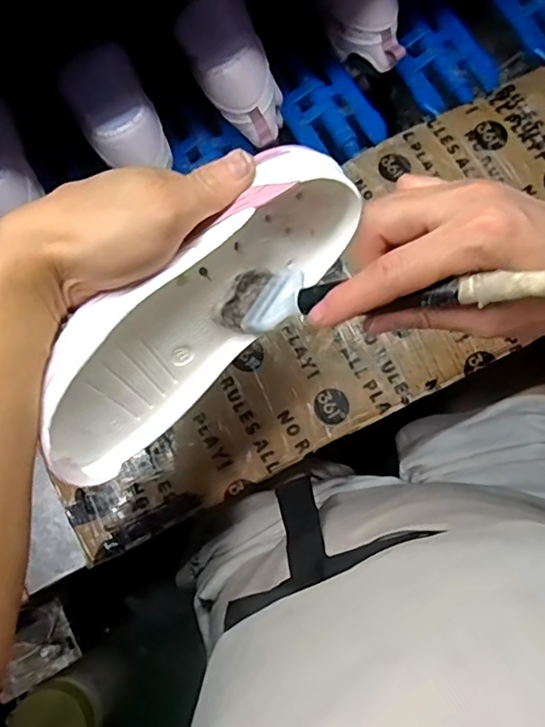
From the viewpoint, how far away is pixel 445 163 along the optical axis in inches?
22.91

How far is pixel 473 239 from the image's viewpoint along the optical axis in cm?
25.3

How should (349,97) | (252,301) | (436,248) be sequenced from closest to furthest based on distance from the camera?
(436,248), (252,301), (349,97)

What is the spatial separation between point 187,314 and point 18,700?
17.85 inches

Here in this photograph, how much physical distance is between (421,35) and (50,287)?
58.1 centimetres

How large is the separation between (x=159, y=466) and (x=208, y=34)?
43.2 centimetres

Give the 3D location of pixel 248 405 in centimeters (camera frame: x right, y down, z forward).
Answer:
(-2.3, 4.0, 52.8)

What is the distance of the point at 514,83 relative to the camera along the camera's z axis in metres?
0.60

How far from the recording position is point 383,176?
0.58m

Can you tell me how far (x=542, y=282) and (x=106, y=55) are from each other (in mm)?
523

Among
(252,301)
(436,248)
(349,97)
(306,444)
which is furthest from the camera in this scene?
(349,97)

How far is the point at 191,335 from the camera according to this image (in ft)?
1.09

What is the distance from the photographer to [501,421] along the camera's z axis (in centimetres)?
62.4

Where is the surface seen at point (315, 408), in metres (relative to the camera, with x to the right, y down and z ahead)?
(0.040, 0.043, 0.529)

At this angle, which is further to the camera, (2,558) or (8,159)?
(8,159)

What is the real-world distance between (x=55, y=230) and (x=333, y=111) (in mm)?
474

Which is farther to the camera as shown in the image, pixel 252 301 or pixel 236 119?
pixel 236 119

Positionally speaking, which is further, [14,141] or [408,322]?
[14,141]

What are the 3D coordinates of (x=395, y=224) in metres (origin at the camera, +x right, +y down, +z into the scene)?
(0.059, -0.066, 0.276)

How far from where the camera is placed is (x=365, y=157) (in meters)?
0.59

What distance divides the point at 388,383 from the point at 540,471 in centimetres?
17.7

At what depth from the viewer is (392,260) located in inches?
10.43

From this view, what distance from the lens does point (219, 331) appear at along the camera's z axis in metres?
0.34
